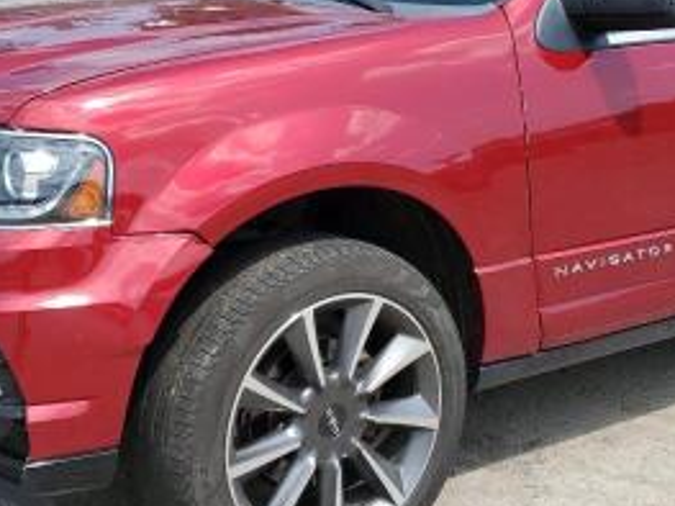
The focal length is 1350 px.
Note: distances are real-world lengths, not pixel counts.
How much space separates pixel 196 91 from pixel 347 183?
0.43m

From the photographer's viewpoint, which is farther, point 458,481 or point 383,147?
point 458,481

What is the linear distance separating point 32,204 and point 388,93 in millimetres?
882

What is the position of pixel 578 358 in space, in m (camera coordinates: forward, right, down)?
(3.73, 0.67, 0.29)

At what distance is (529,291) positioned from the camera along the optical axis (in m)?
3.52

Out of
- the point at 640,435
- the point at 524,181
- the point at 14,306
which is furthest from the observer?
the point at 640,435

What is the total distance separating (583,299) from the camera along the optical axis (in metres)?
3.65

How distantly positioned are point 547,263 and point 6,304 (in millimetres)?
1446

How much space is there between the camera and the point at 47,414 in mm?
2802

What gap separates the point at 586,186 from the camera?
11.6ft

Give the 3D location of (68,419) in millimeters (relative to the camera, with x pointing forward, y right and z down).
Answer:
(2824, -554, 343)

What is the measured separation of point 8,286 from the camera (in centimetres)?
276

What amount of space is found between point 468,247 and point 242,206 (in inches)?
26.9

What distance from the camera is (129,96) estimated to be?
2843 mm

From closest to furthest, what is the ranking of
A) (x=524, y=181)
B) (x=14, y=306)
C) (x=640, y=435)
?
(x=14, y=306) < (x=524, y=181) < (x=640, y=435)

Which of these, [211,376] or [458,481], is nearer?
[211,376]

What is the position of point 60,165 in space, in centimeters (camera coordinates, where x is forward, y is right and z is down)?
(278, -56, -18)

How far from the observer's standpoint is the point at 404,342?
3287 mm

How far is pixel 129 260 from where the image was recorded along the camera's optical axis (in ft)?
9.26

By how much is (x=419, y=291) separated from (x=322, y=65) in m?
0.60

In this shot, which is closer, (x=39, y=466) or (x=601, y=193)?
(x=39, y=466)

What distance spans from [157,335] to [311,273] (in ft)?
1.21

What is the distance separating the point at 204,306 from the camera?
299cm
